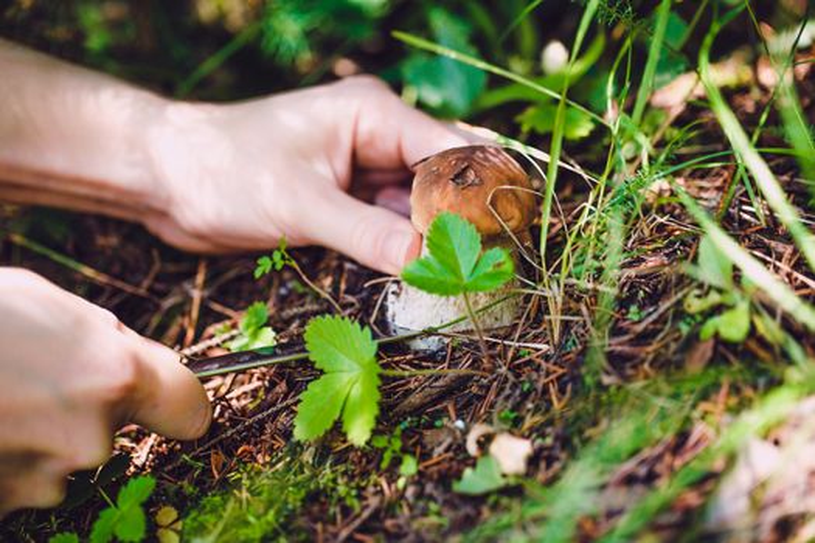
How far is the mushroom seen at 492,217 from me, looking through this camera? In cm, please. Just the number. 34.2
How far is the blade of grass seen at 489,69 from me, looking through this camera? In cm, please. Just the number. 37.8
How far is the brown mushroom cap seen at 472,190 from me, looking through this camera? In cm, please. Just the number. 33.8
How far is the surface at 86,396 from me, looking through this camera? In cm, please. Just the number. 31.3
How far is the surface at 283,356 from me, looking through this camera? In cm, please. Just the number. 36.8
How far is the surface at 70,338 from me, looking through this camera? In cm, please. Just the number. 31.8
